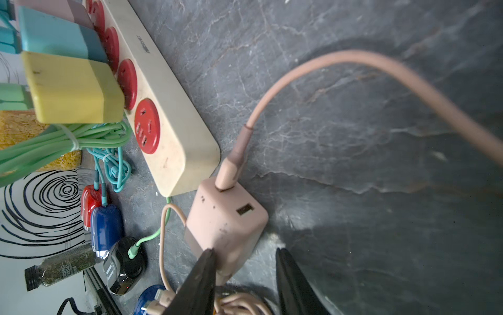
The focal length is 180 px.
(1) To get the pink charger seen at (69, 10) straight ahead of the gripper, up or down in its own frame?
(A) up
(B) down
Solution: A
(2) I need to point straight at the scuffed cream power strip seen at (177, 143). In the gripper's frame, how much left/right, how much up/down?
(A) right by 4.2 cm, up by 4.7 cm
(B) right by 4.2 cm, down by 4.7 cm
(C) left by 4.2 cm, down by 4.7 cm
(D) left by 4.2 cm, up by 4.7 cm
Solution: D
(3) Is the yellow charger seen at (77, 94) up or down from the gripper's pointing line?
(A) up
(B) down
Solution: A
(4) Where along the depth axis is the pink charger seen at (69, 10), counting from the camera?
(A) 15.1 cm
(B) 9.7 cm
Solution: A
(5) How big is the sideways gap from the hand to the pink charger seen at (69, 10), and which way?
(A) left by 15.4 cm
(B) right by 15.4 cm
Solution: A
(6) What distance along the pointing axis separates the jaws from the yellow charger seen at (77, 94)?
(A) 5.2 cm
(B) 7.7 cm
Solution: A
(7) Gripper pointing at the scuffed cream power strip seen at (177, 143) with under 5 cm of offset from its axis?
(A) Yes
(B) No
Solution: B
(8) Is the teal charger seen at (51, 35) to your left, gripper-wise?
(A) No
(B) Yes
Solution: B
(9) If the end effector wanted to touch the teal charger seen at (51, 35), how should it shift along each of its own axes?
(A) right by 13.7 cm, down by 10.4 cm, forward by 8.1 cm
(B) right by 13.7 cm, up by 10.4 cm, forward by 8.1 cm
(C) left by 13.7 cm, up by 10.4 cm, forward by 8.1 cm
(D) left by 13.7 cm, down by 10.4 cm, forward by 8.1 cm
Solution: C
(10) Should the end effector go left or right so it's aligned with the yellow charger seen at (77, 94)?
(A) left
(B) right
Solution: A
